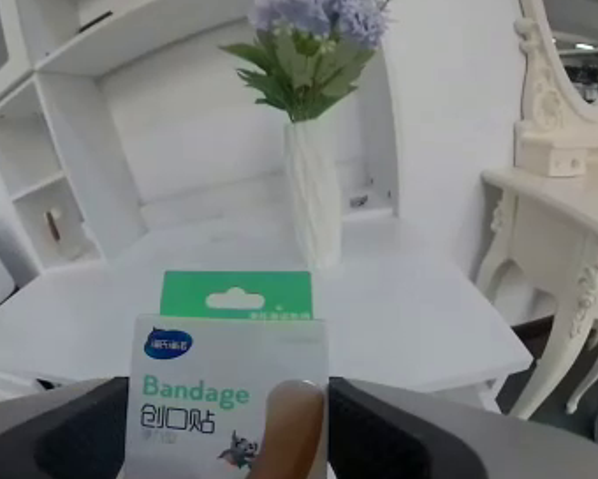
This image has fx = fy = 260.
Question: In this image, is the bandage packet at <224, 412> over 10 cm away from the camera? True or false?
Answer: false

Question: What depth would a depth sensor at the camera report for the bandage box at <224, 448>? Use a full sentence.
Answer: The range from the camera to the bandage box at <224, 448> is 6.7 cm.

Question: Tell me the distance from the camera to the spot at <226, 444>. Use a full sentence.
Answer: The picture puts the spot at <226, 444> at a depth of 6.8 cm.

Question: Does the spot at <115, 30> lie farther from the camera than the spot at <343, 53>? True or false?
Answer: true

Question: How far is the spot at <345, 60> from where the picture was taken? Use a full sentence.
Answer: Relative to the camera, the spot at <345, 60> sits at a depth of 24.4 cm.

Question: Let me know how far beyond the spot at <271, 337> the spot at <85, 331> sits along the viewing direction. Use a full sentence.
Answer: The offset in depth of the spot at <85, 331> relative to the spot at <271, 337> is 23.2 cm.

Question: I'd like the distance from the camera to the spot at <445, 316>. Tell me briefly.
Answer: The spot at <445, 316> is at a depth of 28.5 cm.

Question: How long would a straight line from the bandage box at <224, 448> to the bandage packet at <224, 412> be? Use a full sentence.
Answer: The 3D distance between the bandage box at <224, 448> and the bandage packet at <224, 412> comes to 1.3 cm.

